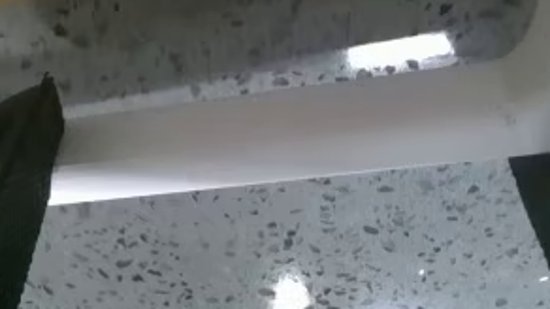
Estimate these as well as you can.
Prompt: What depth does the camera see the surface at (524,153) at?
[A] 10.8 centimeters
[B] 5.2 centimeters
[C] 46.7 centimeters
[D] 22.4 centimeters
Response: A

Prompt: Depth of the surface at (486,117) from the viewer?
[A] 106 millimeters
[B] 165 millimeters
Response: A

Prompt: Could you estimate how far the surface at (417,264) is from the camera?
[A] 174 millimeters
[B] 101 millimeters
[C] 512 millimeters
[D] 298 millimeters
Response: A

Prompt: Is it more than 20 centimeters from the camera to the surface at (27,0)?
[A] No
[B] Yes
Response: A

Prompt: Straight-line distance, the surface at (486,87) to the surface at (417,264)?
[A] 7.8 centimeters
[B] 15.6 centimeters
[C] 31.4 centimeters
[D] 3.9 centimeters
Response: A

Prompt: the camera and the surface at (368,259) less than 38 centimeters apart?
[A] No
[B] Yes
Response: B

